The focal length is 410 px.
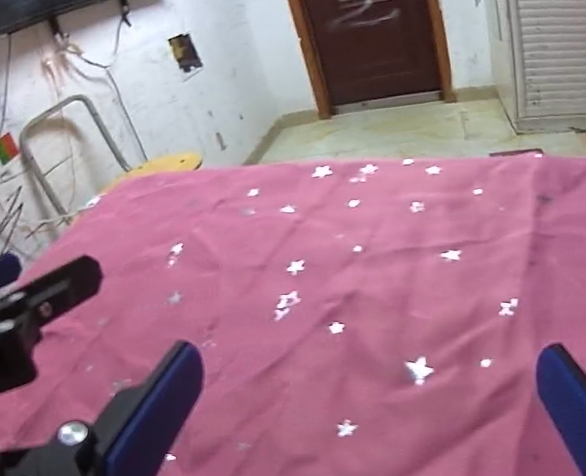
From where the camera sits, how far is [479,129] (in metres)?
1.913

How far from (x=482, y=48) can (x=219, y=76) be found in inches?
60.52

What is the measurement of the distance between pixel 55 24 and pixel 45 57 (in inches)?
4.57

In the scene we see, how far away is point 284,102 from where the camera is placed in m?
2.658

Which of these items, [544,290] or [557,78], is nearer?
[544,290]

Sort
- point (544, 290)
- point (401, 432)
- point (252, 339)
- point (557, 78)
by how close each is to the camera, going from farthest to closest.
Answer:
point (557, 78), point (252, 339), point (544, 290), point (401, 432)

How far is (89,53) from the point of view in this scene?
3.972 feet

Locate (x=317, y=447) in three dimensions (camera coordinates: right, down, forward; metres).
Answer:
(0.007, 0.084, 0.149)

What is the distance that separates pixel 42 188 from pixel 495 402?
126.4 cm

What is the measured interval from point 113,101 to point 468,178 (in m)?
1.417

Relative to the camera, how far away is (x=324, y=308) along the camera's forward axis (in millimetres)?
211

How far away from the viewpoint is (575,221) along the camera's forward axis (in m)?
0.194

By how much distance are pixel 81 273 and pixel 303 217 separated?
164mm

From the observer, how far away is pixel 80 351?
24.6cm

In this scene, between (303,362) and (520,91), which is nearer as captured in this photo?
(303,362)

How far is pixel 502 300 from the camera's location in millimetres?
174

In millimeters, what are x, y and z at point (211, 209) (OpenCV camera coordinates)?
(-70, -24, 343)

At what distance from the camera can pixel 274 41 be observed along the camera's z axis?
240.4 centimetres

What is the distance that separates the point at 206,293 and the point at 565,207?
22.9 centimetres

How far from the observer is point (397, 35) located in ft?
7.291

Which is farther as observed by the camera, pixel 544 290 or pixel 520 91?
pixel 520 91

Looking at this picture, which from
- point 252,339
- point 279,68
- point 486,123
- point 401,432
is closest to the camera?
point 401,432

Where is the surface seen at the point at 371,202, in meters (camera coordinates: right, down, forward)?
(0.054, -0.024, 0.276)
